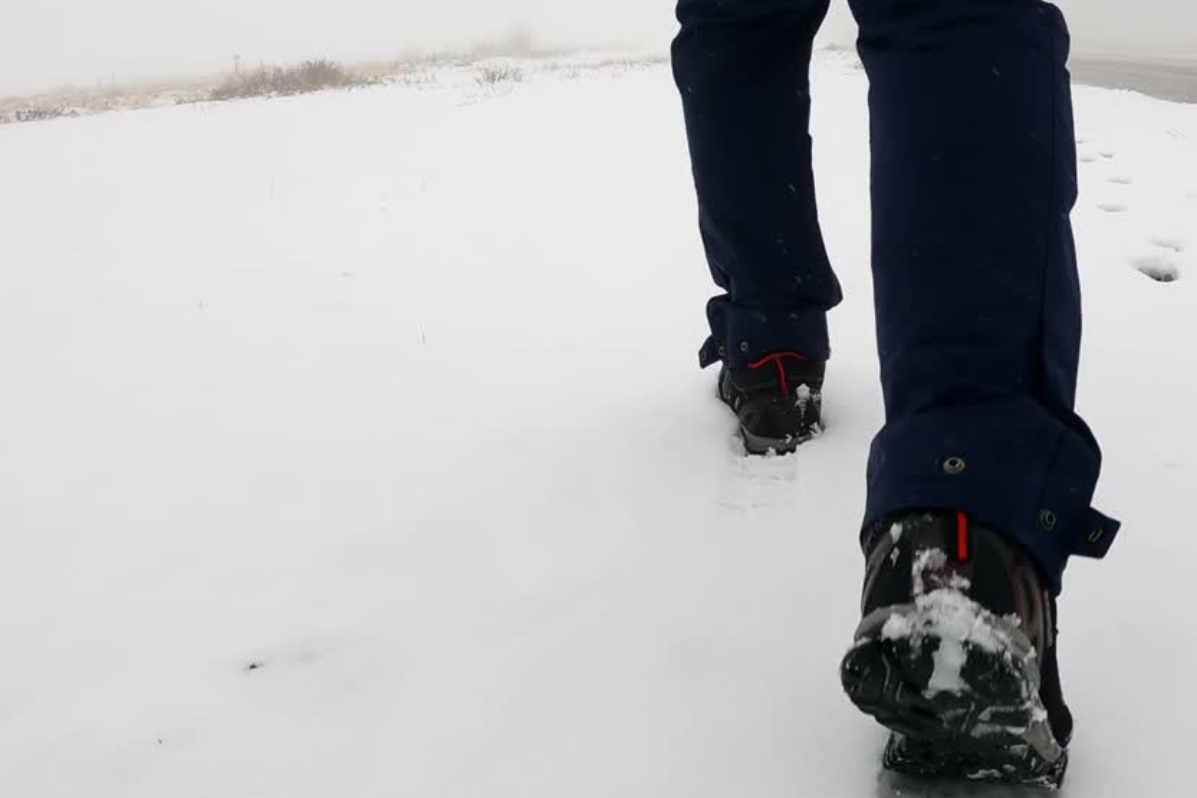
**Do you know how wide the dark hiking boot seen at (959, 654) is? Answer in a sentence.**
Edge to edge, the dark hiking boot seen at (959, 654) spans 9.8 centimeters.

